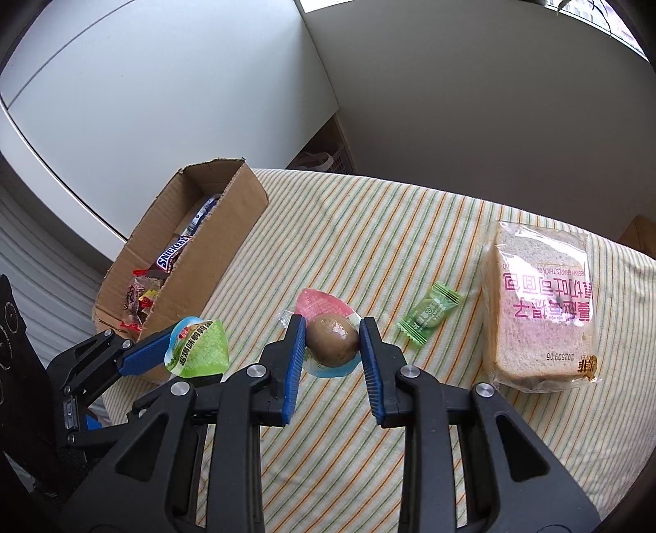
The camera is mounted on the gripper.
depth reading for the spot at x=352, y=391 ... 15.9 cm
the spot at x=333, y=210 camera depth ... 24.8 cm
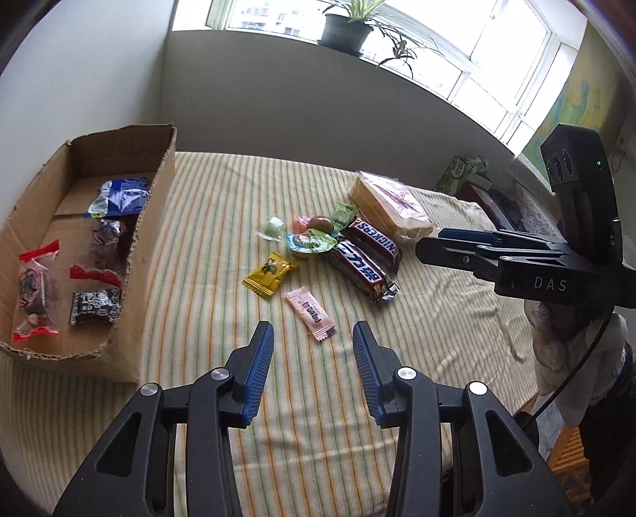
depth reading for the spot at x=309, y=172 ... 33.5 cm
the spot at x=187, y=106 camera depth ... 53.6 cm
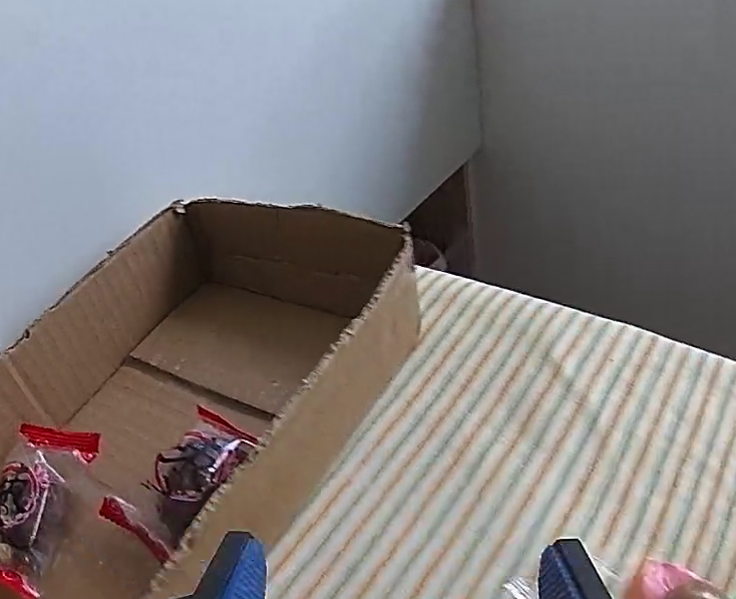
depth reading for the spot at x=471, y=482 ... 25.5 cm
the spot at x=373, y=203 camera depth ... 62.3 cm
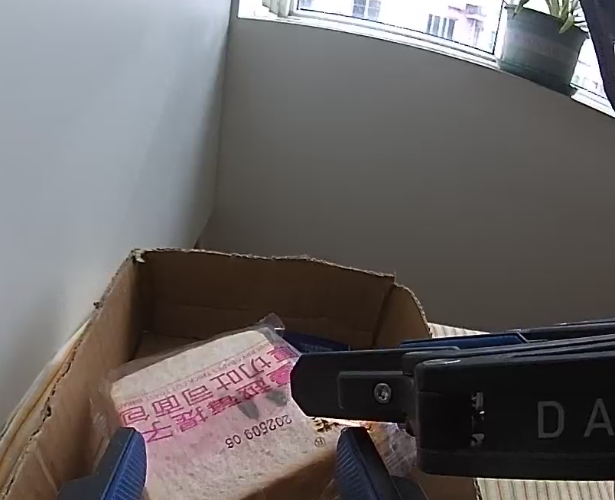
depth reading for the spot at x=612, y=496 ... 23.2 cm
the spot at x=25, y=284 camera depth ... 20.8 cm
